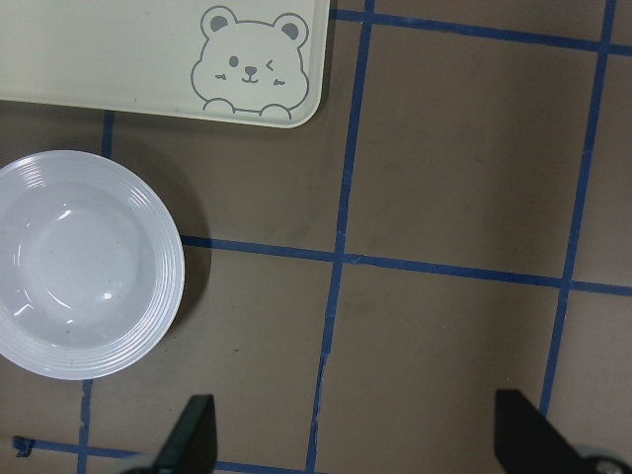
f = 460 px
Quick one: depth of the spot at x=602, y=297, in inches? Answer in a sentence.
The spot at x=602, y=297 has a depth from the camera of 18.7 in.
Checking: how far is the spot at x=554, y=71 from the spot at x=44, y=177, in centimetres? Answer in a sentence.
Taking depth into account, the spot at x=554, y=71 and the spot at x=44, y=177 are 50.5 cm apart.
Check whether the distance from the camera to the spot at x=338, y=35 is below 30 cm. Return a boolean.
False
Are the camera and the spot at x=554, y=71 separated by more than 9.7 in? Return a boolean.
True
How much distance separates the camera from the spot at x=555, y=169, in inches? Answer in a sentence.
Relative to the camera, the spot at x=555, y=169 sits at a depth of 18.2 in.
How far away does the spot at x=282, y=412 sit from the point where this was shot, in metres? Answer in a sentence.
In camera coordinates, the spot at x=282, y=412 has a depth of 0.488 m.
